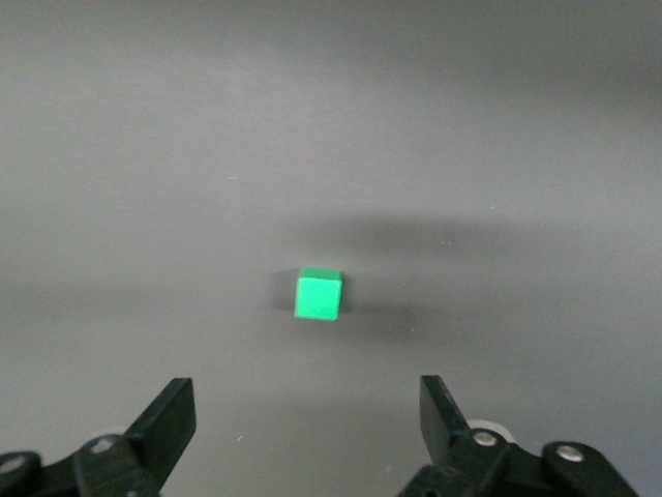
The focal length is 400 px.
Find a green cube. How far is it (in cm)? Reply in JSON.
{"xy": [318, 294], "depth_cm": 34.2}
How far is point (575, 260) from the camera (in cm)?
36.8
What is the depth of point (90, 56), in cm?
32.4
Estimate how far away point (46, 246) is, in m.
0.358
